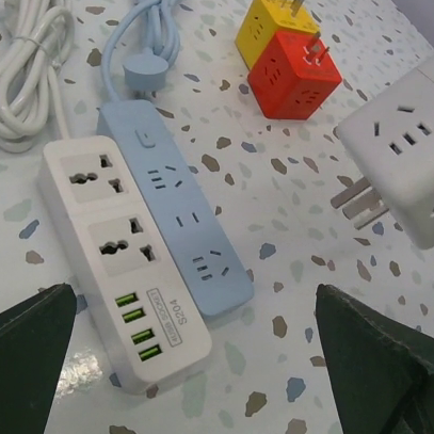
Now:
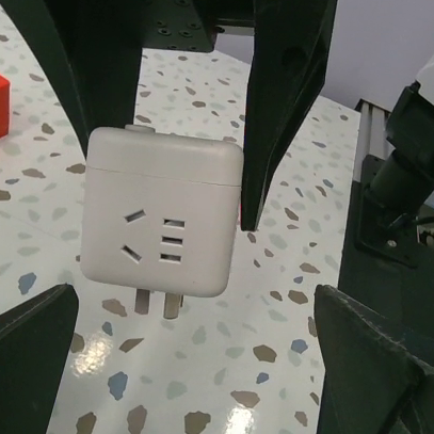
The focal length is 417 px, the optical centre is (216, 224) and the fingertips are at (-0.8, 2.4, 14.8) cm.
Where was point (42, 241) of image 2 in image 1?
[292, 224]
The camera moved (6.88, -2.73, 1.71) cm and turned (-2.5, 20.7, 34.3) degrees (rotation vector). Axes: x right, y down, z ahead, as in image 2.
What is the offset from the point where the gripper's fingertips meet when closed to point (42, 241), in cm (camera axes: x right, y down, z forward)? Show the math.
In image 1: (292, 224)
Lens distortion: small
Without the rotation = (292, 224) rotated by (2.5, -20.7, -34.3) degrees = (130, 208)
Shift in x = 130 - 42 = 88 px
Pixels from centre = 130 - 216 = -86 px
Depth = (focal length * move right - pixels from centre * move ahead) / shift = (417 * 6.88 - (-86) * 1.71) / 88 = (2868.96 - (-147.06)) / 88 = 3016.02 / 88 = 34.3 cm
Right of the camera ~ -14.5 cm
Down from the camera ~ 1.4 cm
From the fingertips = (right, down, depth) - fingertips = (-14.5, 1.4, 34.3) - (-0.8, 2.4, 14.8) = (-13.7, -1.0, 19.5) cm
Would closing now pinch that exact spot? no
